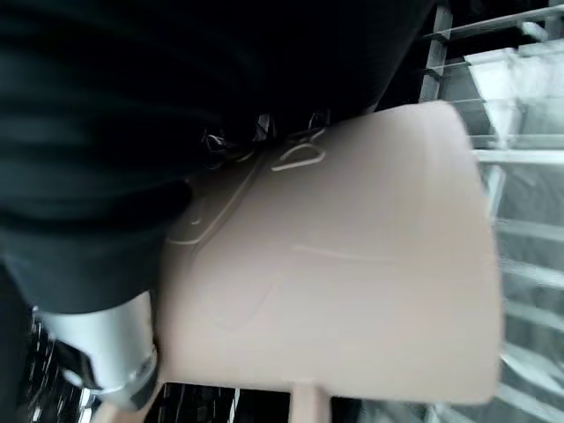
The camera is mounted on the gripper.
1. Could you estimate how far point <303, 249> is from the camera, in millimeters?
70 millimeters.
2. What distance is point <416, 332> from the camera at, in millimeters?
65 millimeters.
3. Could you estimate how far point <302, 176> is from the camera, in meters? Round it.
0.07 meters.
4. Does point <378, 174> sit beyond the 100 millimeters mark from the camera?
No.
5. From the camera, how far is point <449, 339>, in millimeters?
62 millimeters.
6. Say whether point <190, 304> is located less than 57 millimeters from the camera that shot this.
No.
